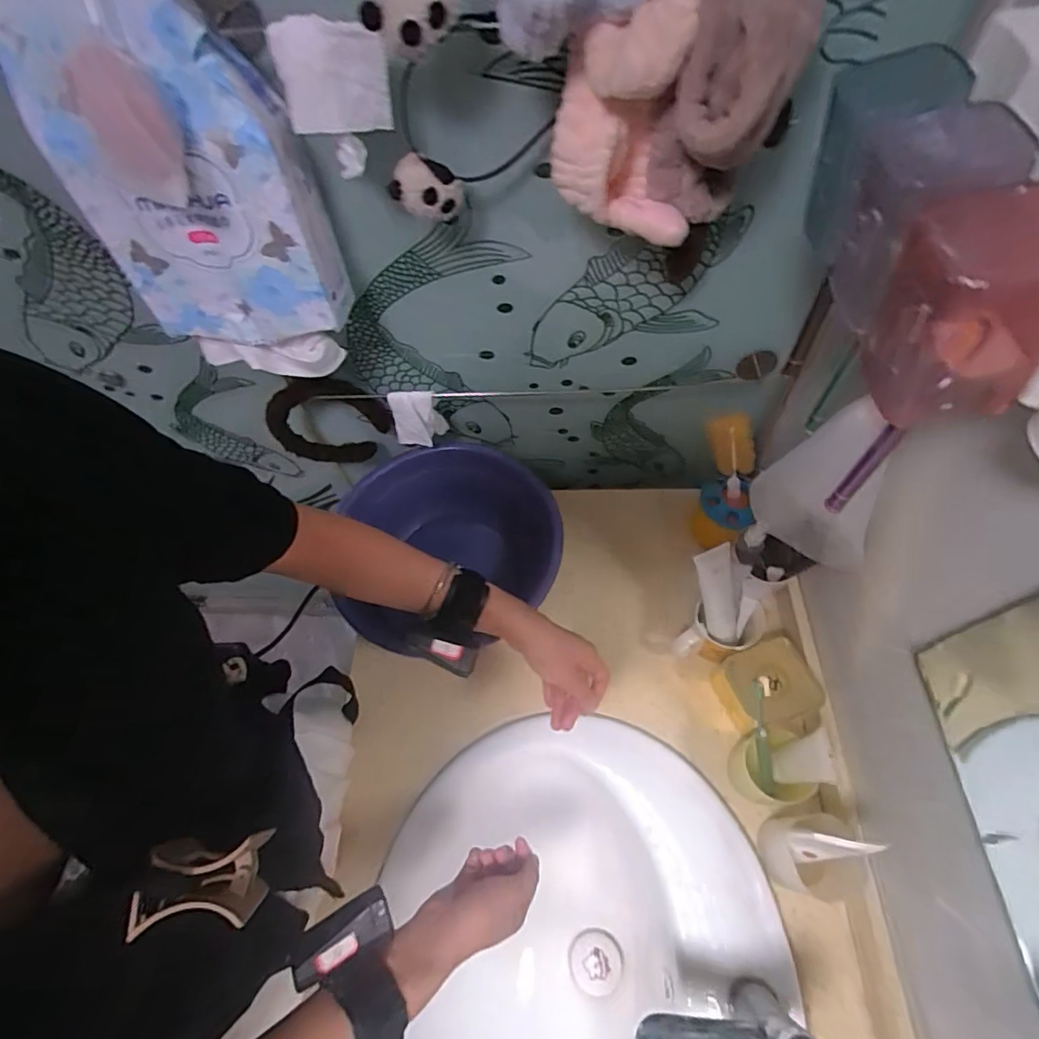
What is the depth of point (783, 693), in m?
0.62
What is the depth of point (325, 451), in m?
0.78
